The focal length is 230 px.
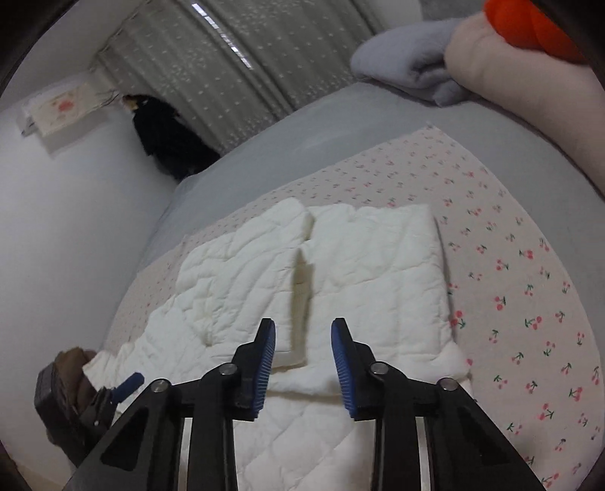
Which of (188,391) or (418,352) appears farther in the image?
(418,352)

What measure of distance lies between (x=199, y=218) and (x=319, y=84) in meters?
1.617

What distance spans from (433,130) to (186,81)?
82.64 inches

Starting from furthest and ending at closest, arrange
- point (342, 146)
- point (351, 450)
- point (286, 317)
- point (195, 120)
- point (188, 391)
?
1. point (195, 120)
2. point (342, 146)
3. point (286, 317)
4. point (351, 450)
5. point (188, 391)

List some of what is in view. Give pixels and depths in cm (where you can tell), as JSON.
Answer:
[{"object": "cherry-print sheet", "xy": [529, 301]}, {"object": "folded sleeve", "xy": [375, 271], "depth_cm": 20.1}]

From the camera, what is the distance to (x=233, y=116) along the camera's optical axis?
1722mm

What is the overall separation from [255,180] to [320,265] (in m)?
0.516

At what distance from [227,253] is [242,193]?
37.5 cm

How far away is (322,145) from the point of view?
576 mm

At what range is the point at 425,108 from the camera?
43.4cm

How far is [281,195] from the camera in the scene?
0.499 metres

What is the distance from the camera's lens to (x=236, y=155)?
105.7 centimetres

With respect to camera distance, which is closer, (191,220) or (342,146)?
(342,146)

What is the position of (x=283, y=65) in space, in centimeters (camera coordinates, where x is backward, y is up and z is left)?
(-139.9, 161.5, 15.4)

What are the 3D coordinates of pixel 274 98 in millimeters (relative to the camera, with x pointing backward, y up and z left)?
(-1626, 1407, 241)

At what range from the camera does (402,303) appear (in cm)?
16.9

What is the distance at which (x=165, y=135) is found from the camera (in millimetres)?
1601

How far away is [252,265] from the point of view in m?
0.273
